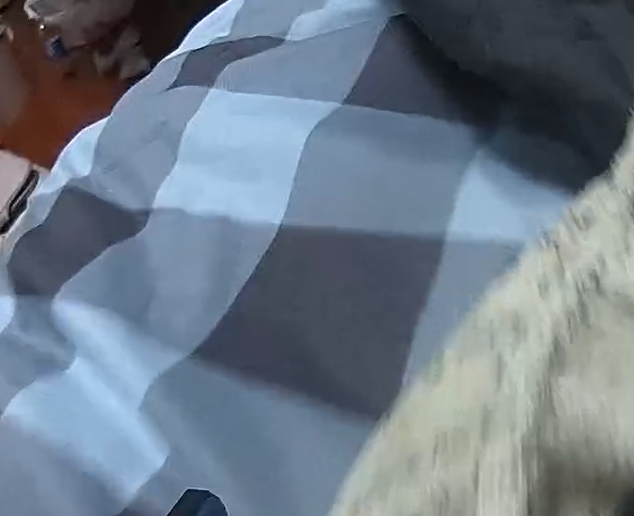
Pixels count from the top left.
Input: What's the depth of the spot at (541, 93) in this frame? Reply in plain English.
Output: The depth is 182 millimeters.
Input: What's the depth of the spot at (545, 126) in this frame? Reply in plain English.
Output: The depth is 218 millimeters.
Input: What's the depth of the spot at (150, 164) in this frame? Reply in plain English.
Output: The depth is 299 millimeters.
